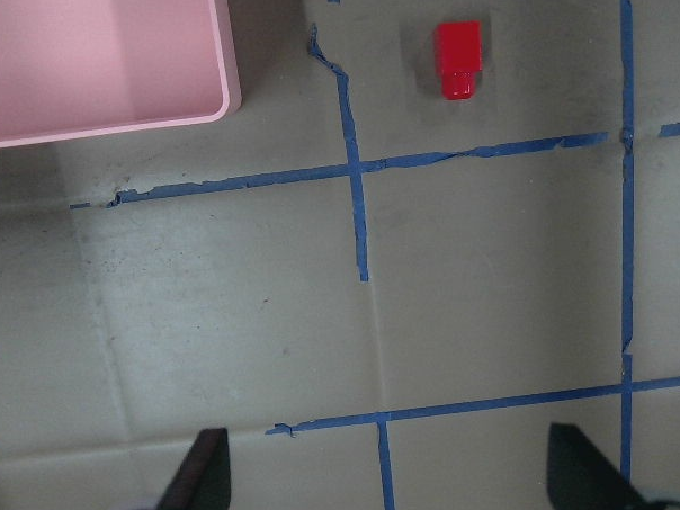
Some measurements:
| point (624,468) camera distance | 0.521 m |
| point-to-point distance point (88,105)–point (176,406) | 0.286 m |
| point (122,23) observed depth | 0.422 m |
| point (474,168) depth estimate | 0.452 m |
| measured depth of point (176,406) | 0.507 m |
| lens-to-point (146,59) distance | 0.429 m |
